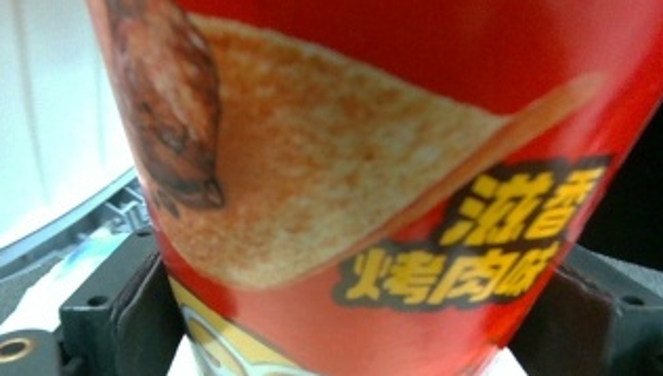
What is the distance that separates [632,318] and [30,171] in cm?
19.8

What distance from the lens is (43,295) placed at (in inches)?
7.29

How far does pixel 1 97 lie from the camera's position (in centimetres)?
15.5

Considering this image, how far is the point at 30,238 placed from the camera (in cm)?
18.1

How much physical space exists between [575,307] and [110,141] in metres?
0.20

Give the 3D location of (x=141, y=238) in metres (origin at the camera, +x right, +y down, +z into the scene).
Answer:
(-0.037, 0.010, 0.087)

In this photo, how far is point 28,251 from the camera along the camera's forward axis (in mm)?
180

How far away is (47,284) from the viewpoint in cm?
18.9

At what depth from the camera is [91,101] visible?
0.19 meters

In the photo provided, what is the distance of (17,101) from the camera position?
161mm

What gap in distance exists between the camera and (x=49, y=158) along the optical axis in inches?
7.15

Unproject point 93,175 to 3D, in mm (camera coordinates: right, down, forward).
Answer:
(-112, -6, 208)

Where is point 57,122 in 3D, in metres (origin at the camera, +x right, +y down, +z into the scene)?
(-0.112, -0.027, 0.180)

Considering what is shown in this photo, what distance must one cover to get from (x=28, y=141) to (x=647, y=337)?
198 mm

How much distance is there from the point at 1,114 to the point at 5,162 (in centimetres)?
1.9

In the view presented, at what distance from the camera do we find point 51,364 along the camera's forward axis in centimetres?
5.7
